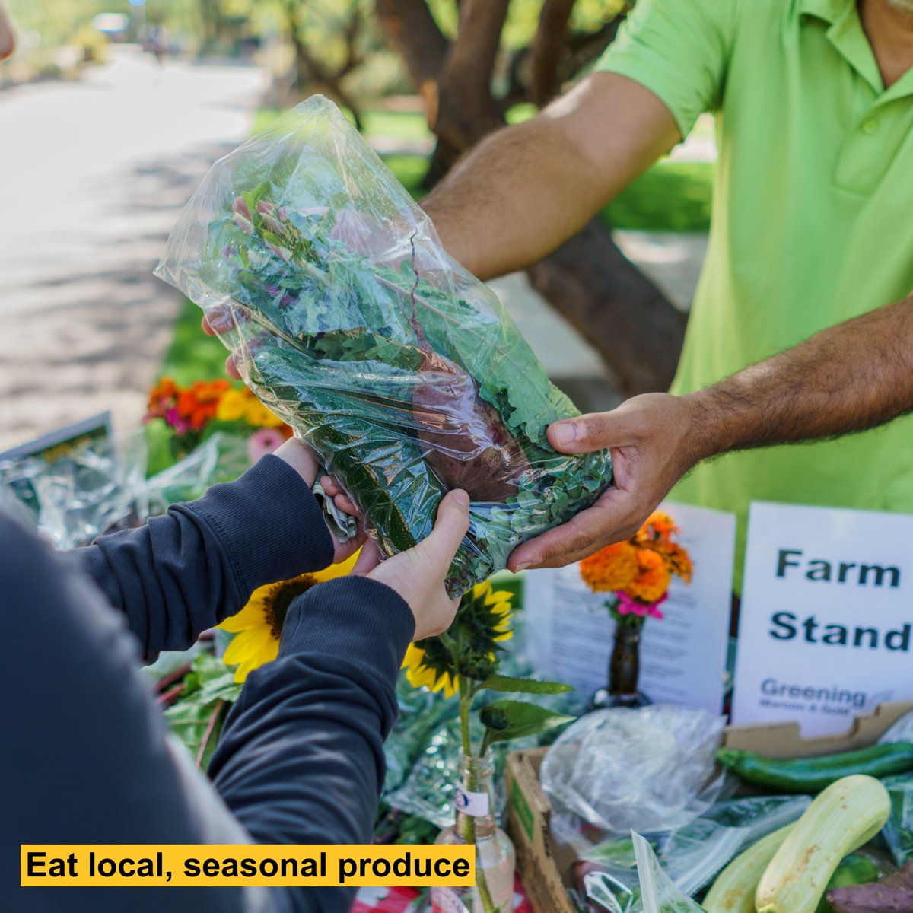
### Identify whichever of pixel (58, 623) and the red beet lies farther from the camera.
the red beet

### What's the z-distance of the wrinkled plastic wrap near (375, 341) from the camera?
1.20 meters

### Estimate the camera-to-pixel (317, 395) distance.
1.23 meters

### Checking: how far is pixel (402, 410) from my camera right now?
1.23 meters

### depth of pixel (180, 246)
1.24 meters

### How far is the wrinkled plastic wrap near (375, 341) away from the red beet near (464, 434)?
0.12 meters

